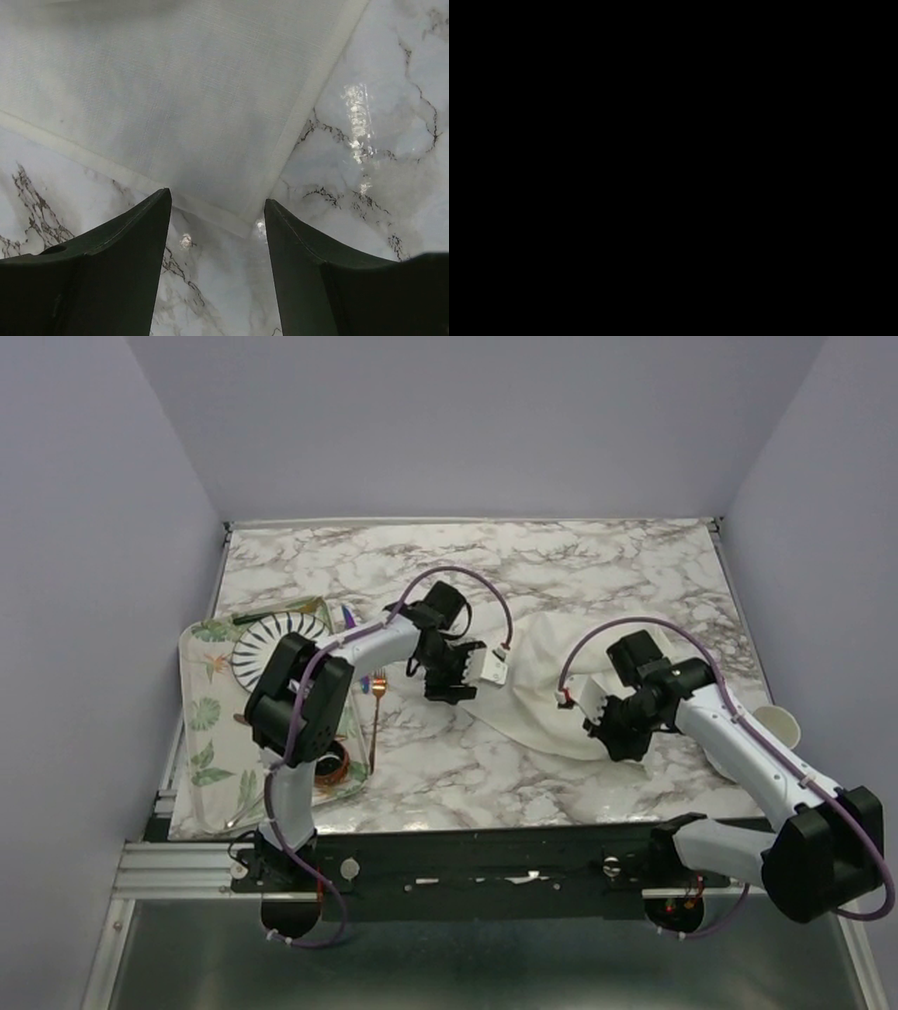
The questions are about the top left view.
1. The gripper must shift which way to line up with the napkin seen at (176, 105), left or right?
left
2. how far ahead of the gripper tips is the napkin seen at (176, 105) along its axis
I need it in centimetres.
3.8 cm
